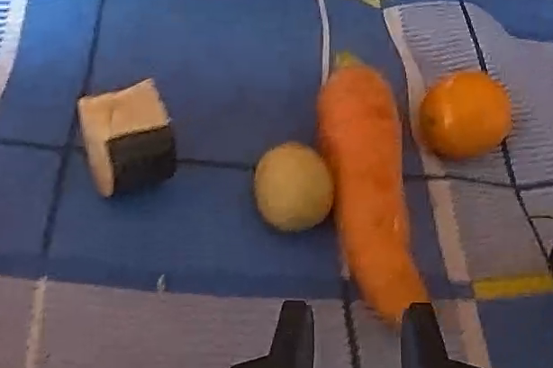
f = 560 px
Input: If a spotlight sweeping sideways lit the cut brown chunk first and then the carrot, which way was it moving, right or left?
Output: right
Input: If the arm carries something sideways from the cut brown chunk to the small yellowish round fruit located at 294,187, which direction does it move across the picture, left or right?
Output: right
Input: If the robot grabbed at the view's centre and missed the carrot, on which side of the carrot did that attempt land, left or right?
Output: left
